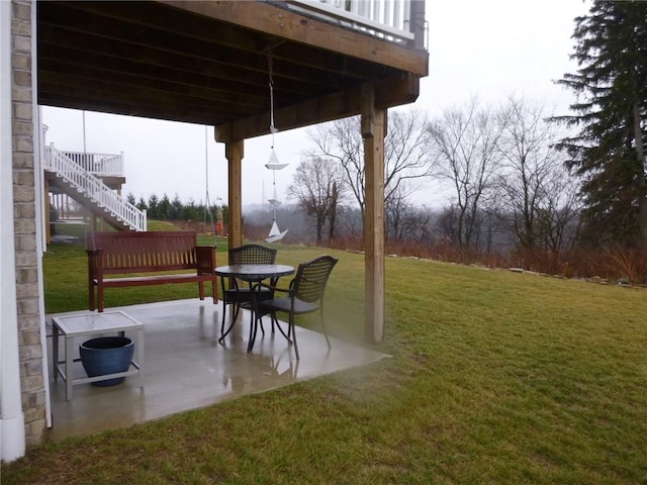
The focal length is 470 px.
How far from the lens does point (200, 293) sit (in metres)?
5.89

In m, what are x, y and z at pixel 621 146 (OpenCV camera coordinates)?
(9.00, -2.92, 14.10)

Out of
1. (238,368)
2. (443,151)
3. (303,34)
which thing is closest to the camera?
(303,34)

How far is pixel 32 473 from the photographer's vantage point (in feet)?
6.63

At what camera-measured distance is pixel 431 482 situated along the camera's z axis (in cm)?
208

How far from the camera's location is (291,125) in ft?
16.7

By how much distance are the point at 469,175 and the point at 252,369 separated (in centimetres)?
1788

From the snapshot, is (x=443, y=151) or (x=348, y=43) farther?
(x=443, y=151)

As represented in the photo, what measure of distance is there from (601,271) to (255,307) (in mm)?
7812

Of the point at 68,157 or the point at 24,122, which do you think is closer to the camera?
the point at 24,122

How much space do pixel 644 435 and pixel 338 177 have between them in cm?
1849

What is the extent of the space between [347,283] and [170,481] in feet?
20.0

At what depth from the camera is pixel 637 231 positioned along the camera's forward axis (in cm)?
1299

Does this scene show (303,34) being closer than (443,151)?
Yes

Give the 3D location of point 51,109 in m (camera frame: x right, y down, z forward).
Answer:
(-3.43, -1.67, 5.87)

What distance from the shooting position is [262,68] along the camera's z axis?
12.5 feet

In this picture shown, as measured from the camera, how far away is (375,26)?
3285mm

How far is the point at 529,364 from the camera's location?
12.4 feet

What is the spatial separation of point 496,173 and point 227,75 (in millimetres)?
16756

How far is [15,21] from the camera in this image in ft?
7.13

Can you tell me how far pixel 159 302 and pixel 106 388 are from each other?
3.05m

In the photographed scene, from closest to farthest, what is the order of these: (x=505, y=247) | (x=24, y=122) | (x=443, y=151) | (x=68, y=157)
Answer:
(x=24, y=122) → (x=68, y=157) → (x=505, y=247) → (x=443, y=151)

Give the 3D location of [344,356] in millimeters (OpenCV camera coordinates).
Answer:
(169, 925, 3793)
